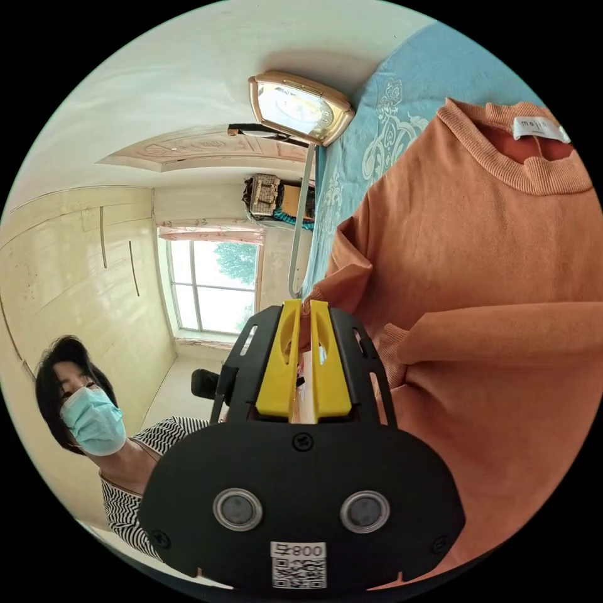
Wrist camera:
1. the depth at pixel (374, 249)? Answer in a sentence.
In camera coordinates, pixel (374, 249) has a depth of 33.3 centimeters.
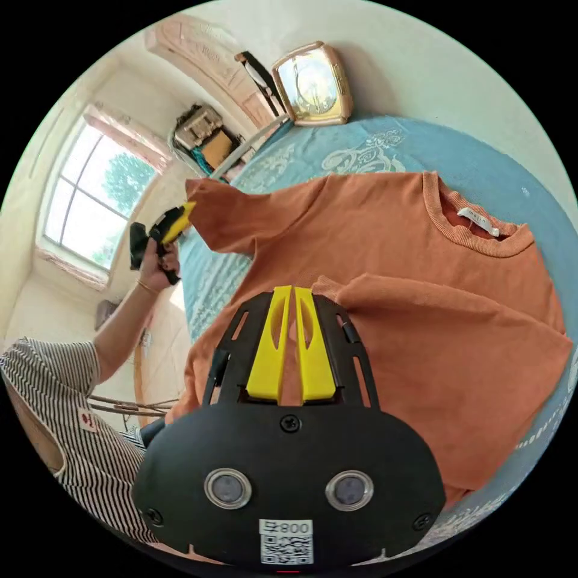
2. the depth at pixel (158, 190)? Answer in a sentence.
In camera coordinates, pixel (158, 190) has a depth of 210.1 centimeters.
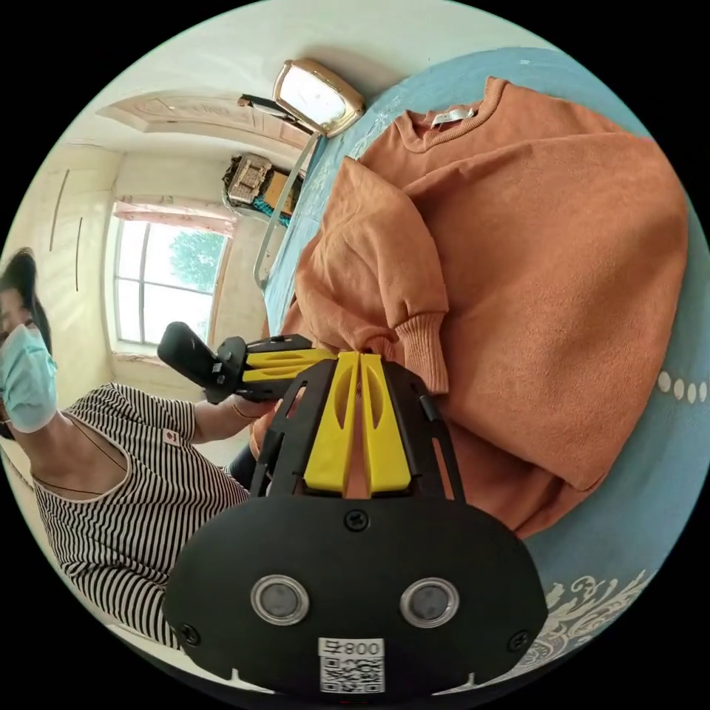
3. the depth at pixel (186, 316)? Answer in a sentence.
In camera coordinates, pixel (186, 316) has a depth of 328.7 centimeters.
